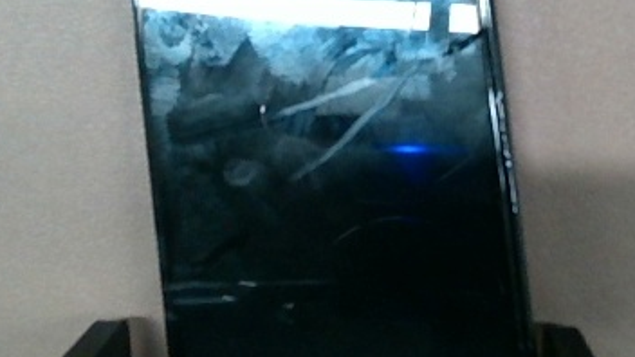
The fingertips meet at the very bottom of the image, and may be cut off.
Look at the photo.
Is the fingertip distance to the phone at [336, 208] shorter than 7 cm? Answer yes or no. yes
